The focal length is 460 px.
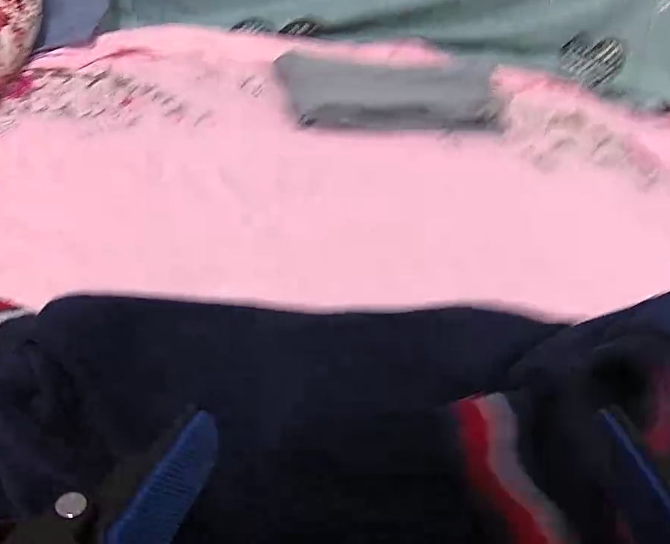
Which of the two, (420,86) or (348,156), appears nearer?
(348,156)

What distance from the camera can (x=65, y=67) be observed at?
0.537 m

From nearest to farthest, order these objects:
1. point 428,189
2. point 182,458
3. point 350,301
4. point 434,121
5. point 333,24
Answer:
point 182,458, point 350,301, point 428,189, point 434,121, point 333,24

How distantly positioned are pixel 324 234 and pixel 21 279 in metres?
0.218

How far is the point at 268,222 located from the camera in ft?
1.086

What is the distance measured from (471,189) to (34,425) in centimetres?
37.5

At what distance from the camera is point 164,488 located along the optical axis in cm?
8.2

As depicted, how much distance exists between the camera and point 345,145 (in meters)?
0.430

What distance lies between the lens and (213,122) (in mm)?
445

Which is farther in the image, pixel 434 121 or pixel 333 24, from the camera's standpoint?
pixel 333 24

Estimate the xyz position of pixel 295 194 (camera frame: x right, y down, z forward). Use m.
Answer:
(-0.032, -0.061, 0.360)

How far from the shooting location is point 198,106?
471 mm

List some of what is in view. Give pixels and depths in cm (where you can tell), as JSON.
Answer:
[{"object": "bed", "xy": [288, 221], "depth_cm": 33.4}, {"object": "grey cloth", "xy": [392, 95], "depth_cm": 48.2}, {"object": "pants", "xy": [324, 462]}]

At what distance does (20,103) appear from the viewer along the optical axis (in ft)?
1.520

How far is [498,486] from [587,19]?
85.0cm

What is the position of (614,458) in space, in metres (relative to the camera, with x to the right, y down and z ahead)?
(0.061, 0.043, 0.083)

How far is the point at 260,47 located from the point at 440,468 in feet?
1.997

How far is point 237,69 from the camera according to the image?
21.79 inches
